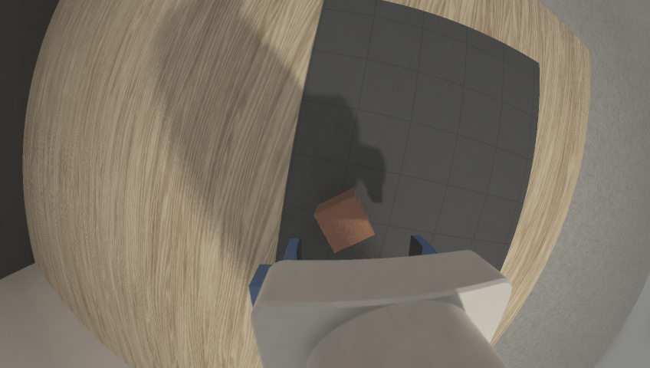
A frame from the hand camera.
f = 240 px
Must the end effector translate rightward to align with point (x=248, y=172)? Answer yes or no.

no

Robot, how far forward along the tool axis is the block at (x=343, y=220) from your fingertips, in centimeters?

About 2.6 cm, forward only.

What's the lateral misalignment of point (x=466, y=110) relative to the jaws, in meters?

0.112 m right.

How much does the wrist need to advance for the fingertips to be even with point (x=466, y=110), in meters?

0.052 m in the pointing direction.

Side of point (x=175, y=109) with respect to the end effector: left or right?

Left, that's it.

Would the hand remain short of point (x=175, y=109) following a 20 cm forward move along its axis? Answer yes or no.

no

